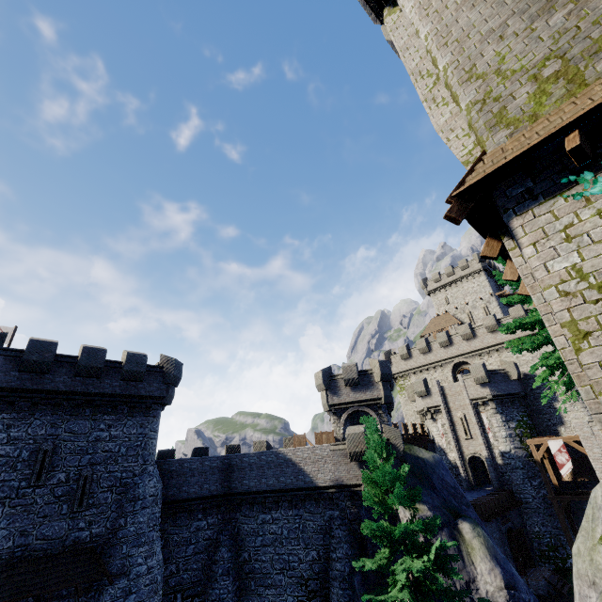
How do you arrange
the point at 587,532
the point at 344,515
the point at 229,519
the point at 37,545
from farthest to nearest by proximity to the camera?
the point at 229,519 > the point at 344,515 > the point at 37,545 > the point at 587,532

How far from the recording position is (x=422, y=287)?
58.2 metres

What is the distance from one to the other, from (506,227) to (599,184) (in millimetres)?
1437

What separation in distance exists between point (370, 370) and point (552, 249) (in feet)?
78.7

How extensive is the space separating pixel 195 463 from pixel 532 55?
26598mm

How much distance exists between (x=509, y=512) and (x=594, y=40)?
3235cm

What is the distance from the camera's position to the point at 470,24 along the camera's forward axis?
6617 millimetres

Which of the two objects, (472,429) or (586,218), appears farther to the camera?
(472,429)

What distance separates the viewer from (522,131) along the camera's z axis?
518 centimetres

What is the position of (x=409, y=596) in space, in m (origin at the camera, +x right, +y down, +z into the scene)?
(4.53, 12.35, 12.56)

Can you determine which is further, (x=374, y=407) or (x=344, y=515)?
(x=374, y=407)

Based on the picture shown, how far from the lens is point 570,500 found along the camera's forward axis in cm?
2641

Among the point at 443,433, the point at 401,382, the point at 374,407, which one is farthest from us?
the point at 401,382

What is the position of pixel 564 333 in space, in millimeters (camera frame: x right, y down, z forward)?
(3650, 449, 4164)

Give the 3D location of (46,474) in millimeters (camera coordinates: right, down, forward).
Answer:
(-13617, 9288, 16109)

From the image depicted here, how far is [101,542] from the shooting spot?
16500 millimetres

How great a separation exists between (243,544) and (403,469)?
13527 mm

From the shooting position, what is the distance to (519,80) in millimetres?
5473

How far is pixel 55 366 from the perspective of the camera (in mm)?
17875

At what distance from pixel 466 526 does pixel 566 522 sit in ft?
54.3

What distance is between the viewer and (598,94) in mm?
4215

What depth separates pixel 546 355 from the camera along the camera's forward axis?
12000 millimetres
